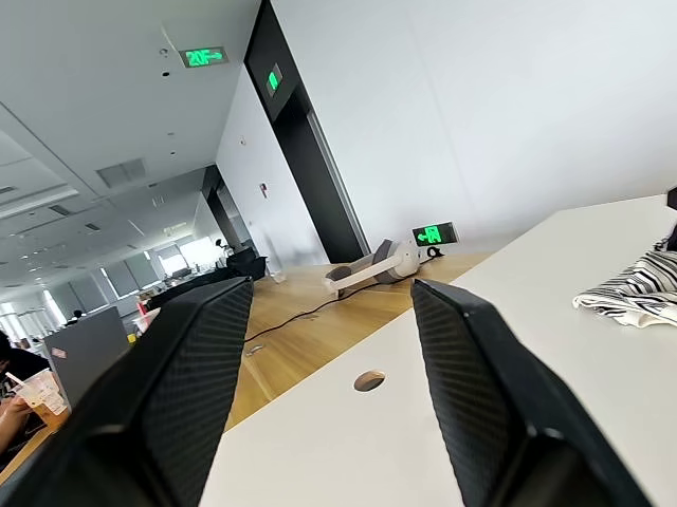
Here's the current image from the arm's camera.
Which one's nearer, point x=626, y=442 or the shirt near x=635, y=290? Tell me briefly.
Pretty sure it's point x=626, y=442.
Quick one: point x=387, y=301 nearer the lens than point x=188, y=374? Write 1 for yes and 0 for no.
0
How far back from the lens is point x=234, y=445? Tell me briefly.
About 17.4 inches.
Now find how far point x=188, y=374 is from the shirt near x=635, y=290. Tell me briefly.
Close to 20.4 inches.
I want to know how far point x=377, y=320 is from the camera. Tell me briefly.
Roughly 26.4 inches from the viewpoint.
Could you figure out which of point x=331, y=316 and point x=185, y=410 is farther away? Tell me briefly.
Point x=331, y=316, it's more distant.
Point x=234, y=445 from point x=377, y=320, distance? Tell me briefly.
That's roughly 13.7 inches.
